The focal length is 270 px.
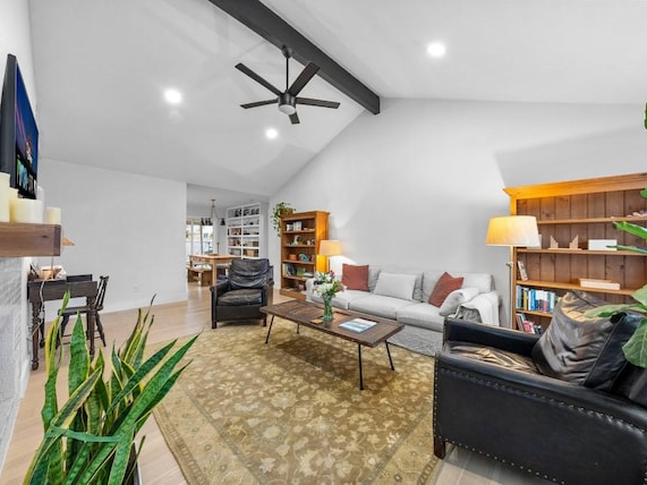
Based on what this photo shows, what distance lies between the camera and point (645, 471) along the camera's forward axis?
107 cm

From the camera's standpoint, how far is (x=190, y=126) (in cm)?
402

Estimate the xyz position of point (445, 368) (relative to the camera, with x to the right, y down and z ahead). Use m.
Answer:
(0.68, 0.70, 1.49)

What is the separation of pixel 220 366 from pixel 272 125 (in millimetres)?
3576

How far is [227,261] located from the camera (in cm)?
646

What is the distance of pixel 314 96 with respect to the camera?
408cm

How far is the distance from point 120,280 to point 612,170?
6.70 m

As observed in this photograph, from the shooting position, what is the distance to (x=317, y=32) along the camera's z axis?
287 centimetres

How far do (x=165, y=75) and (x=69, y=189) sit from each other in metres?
2.51

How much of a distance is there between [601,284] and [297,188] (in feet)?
16.3

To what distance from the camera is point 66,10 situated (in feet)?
8.16

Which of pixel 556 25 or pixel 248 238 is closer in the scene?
pixel 556 25

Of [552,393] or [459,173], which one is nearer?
[552,393]

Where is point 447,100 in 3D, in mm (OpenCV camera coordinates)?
(1695, -1949, 3682)

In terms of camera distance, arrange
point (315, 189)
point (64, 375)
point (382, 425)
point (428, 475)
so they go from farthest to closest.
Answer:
point (315, 189)
point (64, 375)
point (382, 425)
point (428, 475)

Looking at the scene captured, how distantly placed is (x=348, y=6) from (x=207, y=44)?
165 centimetres

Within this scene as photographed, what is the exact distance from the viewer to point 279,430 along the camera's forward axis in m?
1.75

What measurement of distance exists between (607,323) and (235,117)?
446 cm

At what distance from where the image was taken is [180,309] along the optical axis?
4699 mm

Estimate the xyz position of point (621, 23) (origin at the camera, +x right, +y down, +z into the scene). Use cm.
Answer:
(187, -138, 165)

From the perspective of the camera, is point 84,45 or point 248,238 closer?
point 84,45

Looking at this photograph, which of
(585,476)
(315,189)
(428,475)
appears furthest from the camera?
(315,189)

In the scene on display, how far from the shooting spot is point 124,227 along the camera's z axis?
474 centimetres
